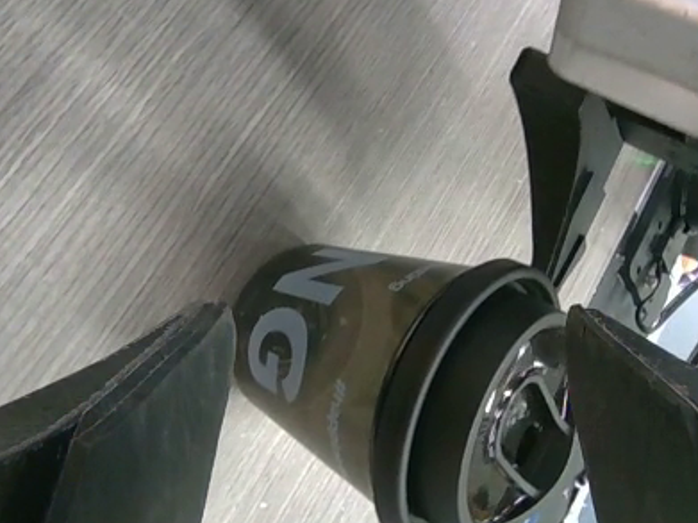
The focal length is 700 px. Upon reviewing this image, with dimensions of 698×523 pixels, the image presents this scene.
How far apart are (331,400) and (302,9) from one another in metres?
0.139

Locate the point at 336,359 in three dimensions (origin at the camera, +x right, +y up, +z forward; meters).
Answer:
(-0.003, -0.028, 0.204)

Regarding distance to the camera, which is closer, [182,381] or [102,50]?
[182,381]

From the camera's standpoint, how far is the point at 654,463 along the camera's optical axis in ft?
0.309

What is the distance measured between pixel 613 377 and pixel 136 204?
0.532 feet

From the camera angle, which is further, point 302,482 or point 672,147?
point 302,482

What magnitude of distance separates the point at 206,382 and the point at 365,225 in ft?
0.565

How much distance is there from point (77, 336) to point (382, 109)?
145 millimetres

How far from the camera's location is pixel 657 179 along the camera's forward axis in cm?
49.2

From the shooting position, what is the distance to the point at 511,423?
19.9 centimetres

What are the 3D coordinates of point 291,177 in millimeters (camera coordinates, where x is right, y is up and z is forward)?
(-21, 32, 265)

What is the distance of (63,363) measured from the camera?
0.222 meters

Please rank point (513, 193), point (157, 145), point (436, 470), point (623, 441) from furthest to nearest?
point (513, 193)
point (157, 145)
point (436, 470)
point (623, 441)

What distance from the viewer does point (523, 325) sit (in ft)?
0.618

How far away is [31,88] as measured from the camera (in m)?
0.197

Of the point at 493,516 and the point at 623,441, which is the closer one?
the point at 623,441

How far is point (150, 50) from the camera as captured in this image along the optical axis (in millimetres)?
217

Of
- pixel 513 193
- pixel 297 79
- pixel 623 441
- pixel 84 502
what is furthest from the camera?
pixel 513 193

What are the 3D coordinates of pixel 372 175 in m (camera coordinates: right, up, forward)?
(0.010, 0.036, 0.294)

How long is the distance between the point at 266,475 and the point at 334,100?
15.2cm

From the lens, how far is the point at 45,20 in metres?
0.195

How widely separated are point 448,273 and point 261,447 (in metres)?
0.125

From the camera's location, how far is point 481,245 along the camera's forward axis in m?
0.359
